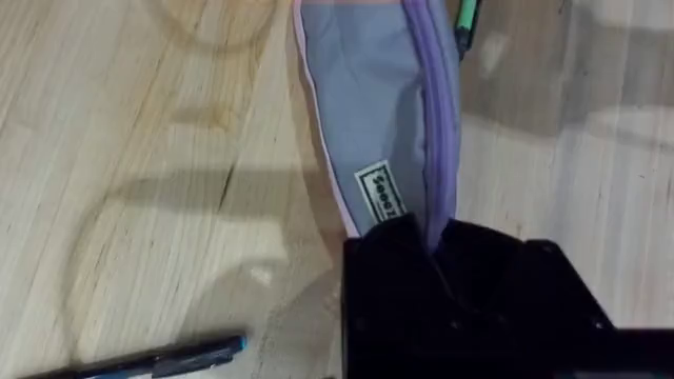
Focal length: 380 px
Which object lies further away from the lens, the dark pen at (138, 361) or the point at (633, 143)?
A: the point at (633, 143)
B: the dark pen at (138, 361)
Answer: A
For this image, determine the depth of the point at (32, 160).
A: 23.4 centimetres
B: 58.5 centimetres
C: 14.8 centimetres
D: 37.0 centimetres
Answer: A
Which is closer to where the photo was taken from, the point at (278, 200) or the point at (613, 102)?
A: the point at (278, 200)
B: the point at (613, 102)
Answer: A
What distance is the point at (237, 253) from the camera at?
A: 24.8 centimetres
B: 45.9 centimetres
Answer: A
